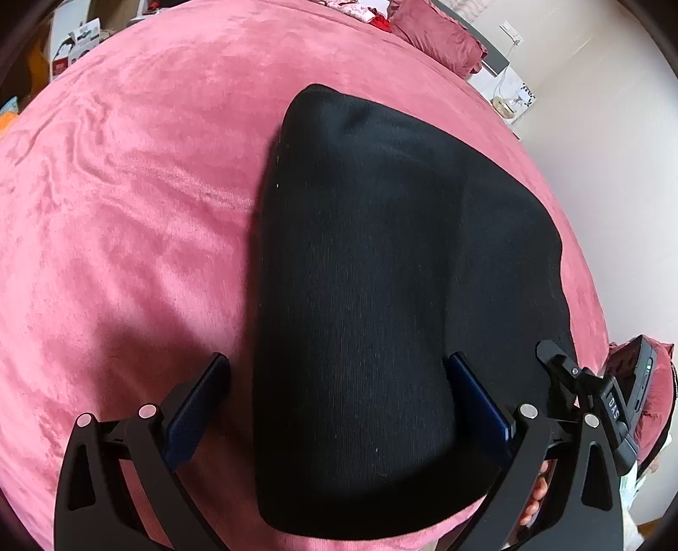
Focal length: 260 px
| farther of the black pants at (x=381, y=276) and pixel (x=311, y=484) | the black pants at (x=381, y=276) |
